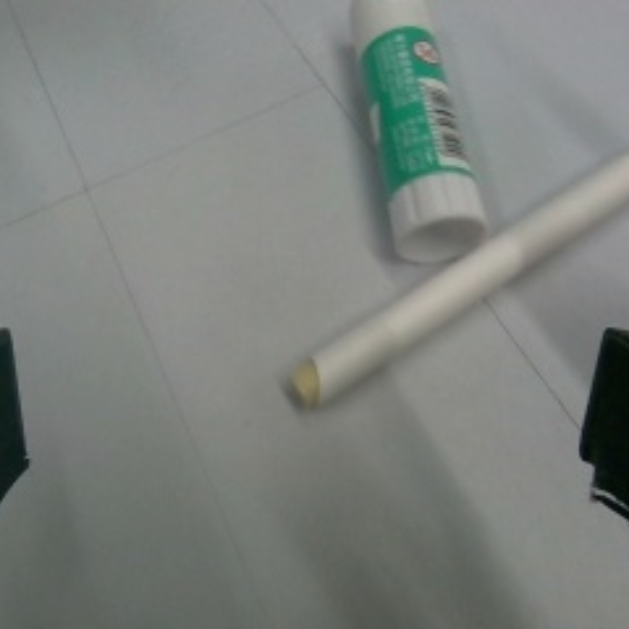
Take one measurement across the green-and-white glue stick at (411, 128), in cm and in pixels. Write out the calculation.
Physical span ≈ 2.3 cm
Edges: (374, 135), (456, 120)
Span in pixels = √((456 - 374)² + (135 - 120)²) = 83 px
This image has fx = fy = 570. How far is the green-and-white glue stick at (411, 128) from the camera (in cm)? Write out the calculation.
Depth = focal length × physical span / span in pixels = 570 × 2.3 / 83 = 15.8 cm
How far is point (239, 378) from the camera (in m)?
0.163
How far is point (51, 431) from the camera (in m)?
0.163
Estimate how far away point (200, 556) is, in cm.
14.5
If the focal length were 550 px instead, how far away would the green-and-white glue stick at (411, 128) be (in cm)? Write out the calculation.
Depth = focal length × physical span / span in pixels = 550 × 2.3 / 83 = 15.2 cm
